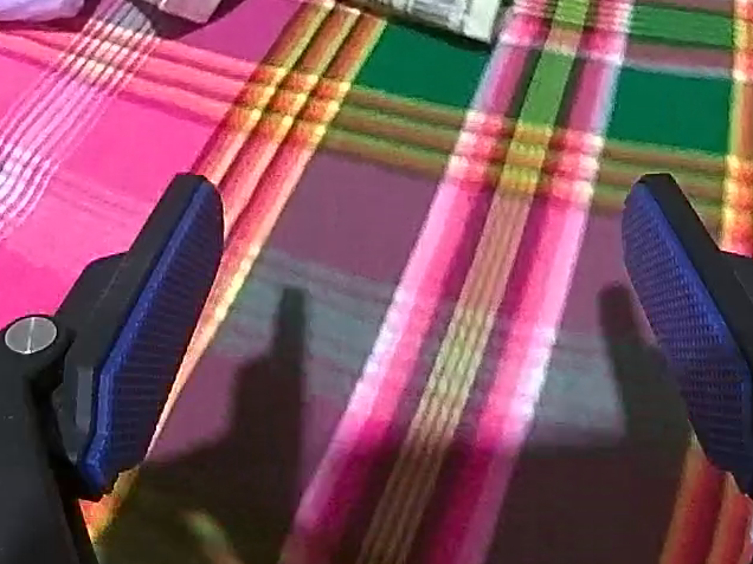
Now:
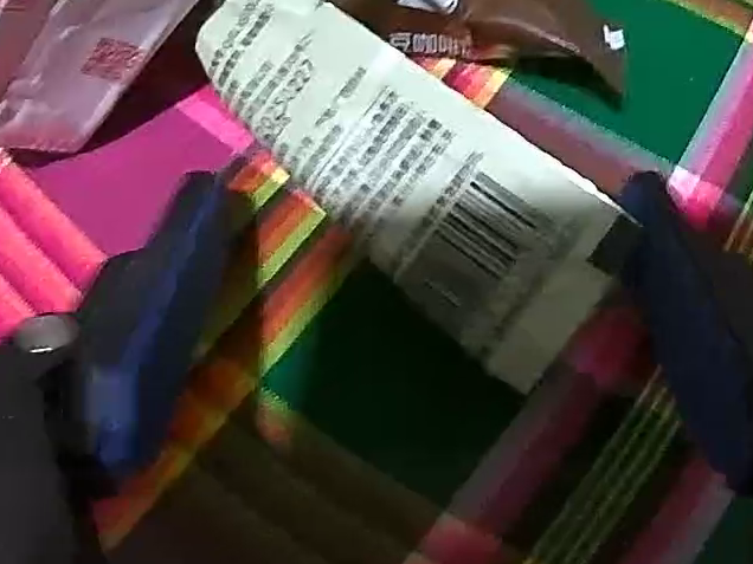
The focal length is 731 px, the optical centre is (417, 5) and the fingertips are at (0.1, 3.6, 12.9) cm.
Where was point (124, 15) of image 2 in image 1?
out of view
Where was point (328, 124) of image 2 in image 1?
out of view
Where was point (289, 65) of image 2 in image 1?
out of view
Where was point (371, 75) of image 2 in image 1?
out of view
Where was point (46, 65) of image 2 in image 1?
out of view
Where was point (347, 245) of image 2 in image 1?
[380, 6]
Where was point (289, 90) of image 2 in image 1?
out of view
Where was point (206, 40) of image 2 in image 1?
out of view
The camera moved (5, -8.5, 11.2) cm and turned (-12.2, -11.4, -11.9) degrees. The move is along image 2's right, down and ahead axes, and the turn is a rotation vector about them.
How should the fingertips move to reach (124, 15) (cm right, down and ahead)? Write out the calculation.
Same point in image 1: out of view, so can't triangulate
Depth by eye ≈ 11.6 cm
Right of the camera ≈ -4.9 cm
Down from the camera ≈ 0.2 cm
Offset = (right, down, depth) - fingertips = (-4.9, 0.2, 11.6) - (0.1, 3.6, 12.9) = (-5.0, -3.4, -1.3) cm
Would the fingertips close on that exact spot? no
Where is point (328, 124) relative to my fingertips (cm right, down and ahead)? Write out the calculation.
Same point in image 1: out of view, so can't triangulate
Depth by eye ≈ 11.6 cm
Right of the camera = (x - centre x) × depth / focal length = (328 - 417) × 11.6 / 731 = -1.4 cm
Down from the camera = (y - centre y) × depth / focal length = (124 - 5) × 11.6 / 731 = 1.9 cm
Offset = (right, down, depth) - fingertips = (-1.4, 1.9, 11.6) - (0.1, 3.6, 12.9) = (-1.5, -1.7, -1.3) cm
Would the fingertips close on that exact spot? no
